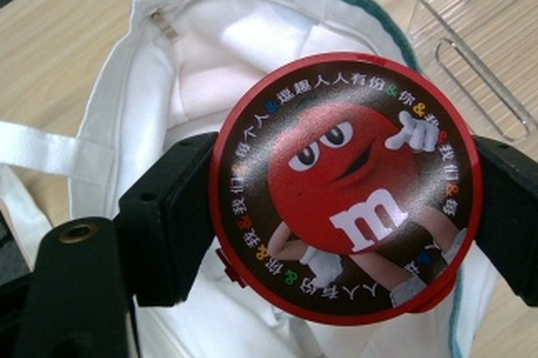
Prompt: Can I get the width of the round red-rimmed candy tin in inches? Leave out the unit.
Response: 2.6

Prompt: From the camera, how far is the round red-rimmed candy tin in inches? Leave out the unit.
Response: 3.4

